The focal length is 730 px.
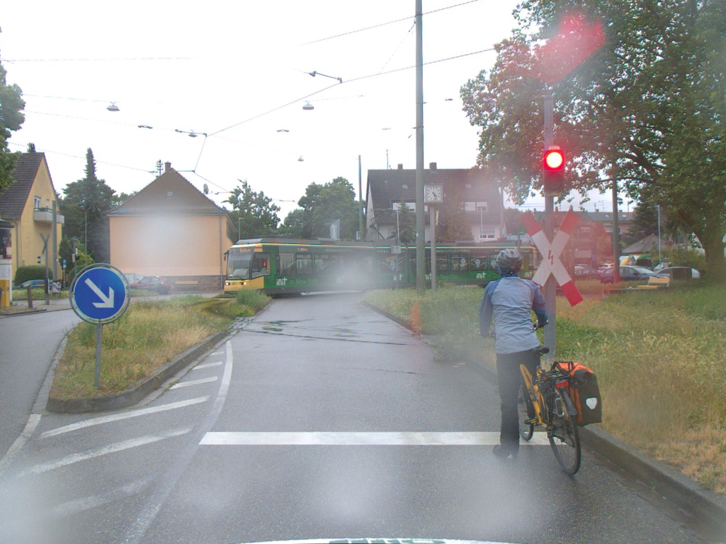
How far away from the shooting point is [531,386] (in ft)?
19.1

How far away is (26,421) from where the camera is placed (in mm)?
8039

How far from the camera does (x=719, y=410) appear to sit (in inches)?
264

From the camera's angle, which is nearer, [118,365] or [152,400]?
[152,400]

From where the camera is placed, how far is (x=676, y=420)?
653 cm

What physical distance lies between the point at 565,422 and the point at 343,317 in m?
17.9

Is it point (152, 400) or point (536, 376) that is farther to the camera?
point (152, 400)

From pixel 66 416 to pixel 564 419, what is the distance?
17.7 ft

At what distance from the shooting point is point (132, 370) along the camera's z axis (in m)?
9.31

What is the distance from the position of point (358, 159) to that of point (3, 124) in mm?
43171

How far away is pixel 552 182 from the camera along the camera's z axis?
123ft

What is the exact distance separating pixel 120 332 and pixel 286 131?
12.6 meters

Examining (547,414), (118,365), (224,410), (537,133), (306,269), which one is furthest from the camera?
(306,269)

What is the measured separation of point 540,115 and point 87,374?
94.7 feet

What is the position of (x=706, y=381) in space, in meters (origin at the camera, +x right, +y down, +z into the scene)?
(3.16, 0.96, 6.82)

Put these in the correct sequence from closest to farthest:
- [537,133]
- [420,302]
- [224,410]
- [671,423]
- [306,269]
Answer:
1. [671,423]
2. [224,410]
3. [420,302]
4. [537,133]
5. [306,269]

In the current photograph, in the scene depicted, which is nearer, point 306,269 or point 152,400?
point 152,400

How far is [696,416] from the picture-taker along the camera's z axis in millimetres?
6657

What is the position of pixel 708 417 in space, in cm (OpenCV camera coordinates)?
(309, 124, 662)

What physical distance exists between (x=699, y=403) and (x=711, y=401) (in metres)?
0.10

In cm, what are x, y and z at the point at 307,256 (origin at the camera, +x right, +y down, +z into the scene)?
(-330, -89, 4392)

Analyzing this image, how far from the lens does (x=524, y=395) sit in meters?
6.19

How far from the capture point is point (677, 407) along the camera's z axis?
22.3ft
